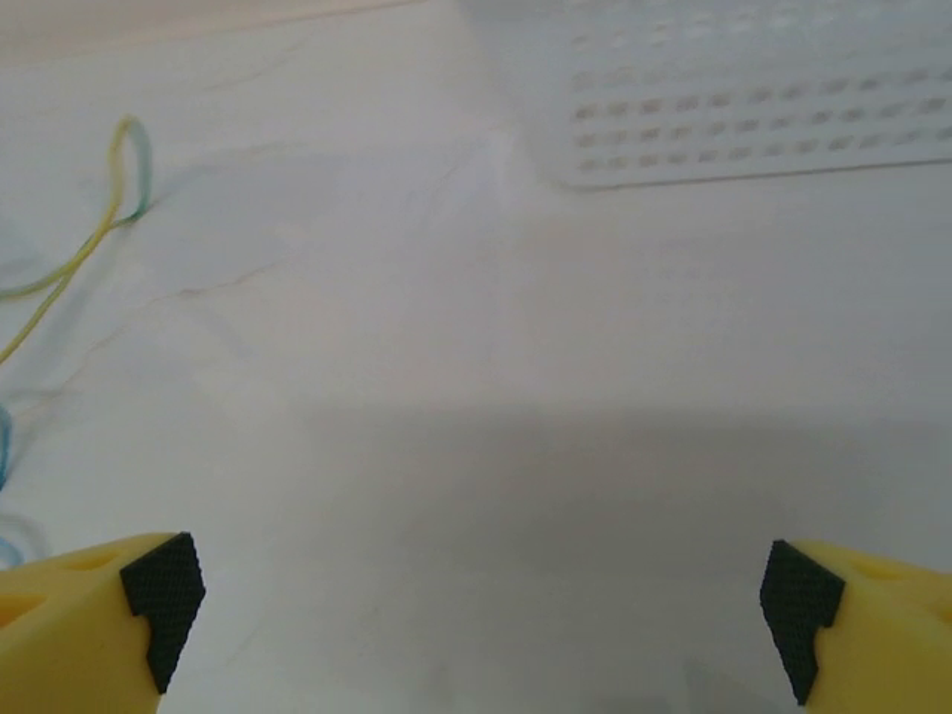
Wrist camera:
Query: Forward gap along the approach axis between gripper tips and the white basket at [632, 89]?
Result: About 5.0 in along the axis.
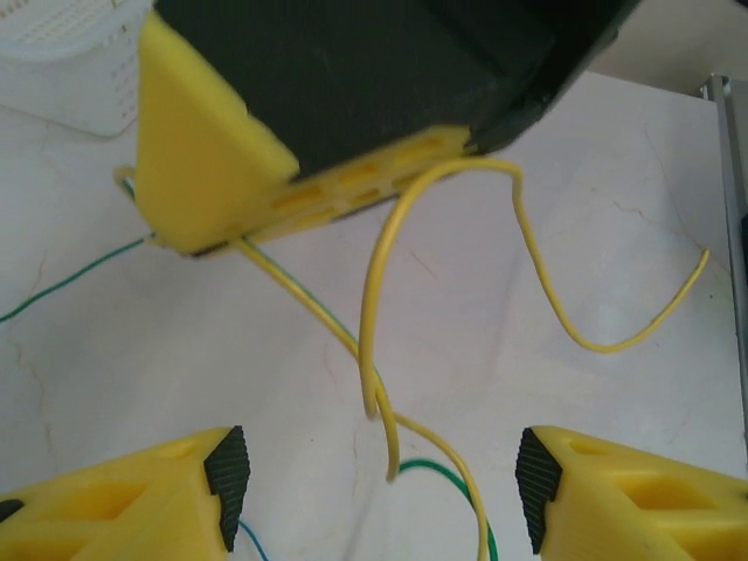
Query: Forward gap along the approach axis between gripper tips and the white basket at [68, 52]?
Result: About 10.2 in along the axis.
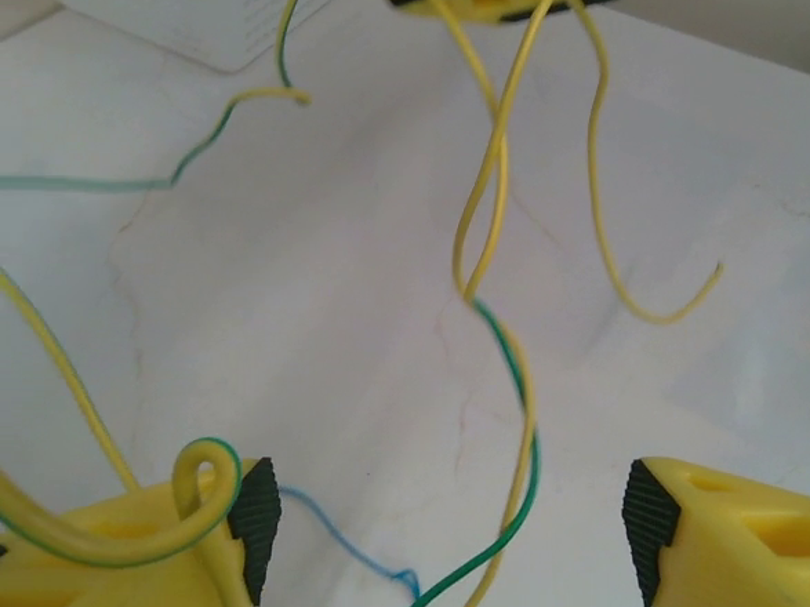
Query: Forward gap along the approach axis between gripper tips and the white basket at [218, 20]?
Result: About 13.9 in along the axis.
